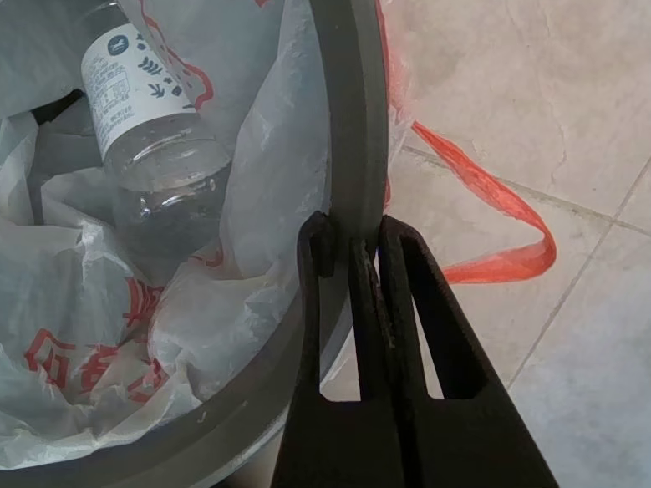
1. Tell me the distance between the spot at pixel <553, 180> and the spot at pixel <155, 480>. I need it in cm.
36.3
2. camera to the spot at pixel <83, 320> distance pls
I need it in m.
0.211
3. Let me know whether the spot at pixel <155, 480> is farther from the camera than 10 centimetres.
yes
